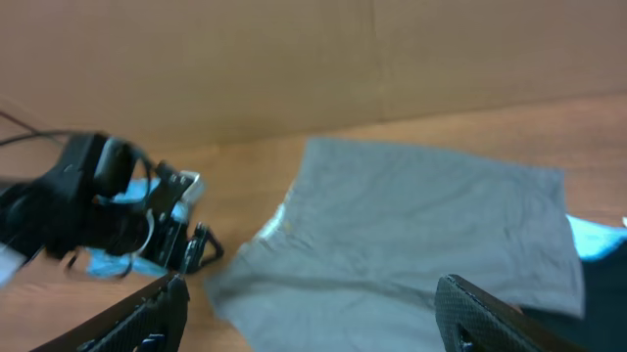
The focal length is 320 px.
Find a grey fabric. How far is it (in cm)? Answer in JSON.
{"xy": [408, 214], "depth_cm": 60.8}
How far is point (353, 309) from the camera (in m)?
0.545
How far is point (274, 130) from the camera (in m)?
0.799
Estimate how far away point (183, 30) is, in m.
0.572
